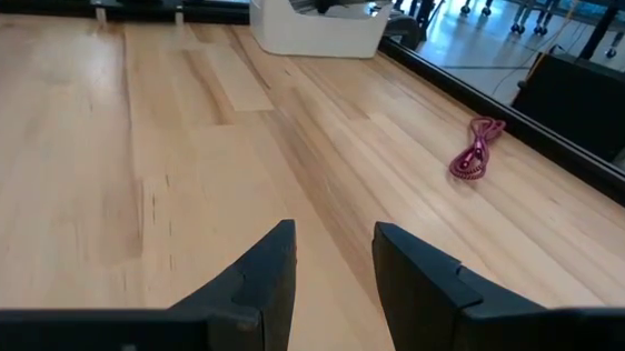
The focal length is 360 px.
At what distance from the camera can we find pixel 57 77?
347 mm

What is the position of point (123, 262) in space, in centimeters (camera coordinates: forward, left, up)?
(19.3, 10.2, -4.7)

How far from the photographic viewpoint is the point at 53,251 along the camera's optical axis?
191 mm

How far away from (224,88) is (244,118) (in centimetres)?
6.7

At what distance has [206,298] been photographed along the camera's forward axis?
61 millimetres

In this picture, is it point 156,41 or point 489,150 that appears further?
point 156,41

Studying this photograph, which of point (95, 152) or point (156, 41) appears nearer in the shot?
point (95, 152)

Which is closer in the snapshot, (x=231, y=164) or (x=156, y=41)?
(x=231, y=164)

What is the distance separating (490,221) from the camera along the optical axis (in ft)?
0.92

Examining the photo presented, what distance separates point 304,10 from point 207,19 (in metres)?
0.18

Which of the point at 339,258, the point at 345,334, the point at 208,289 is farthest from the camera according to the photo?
the point at 339,258

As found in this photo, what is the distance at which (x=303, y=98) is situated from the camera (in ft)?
1.32

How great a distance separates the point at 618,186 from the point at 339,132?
0.26 m

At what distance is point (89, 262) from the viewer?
7.46 inches

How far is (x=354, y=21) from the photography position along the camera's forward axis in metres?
0.51

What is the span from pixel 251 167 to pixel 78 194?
0.387ft

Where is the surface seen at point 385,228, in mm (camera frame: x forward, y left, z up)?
(100, -20, -15)

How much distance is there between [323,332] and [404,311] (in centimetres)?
11.0

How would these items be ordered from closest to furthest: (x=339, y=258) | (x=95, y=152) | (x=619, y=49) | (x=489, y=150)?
(x=339, y=258)
(x=95, y=152)
(x=489, y=150)
(x=619, y=49)

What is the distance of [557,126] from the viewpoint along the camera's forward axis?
6.776 ft

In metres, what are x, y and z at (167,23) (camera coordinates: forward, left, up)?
(0.535, 0.219, 0.229)

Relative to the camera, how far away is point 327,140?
0.34 metres

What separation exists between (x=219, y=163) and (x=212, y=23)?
0.39 metres
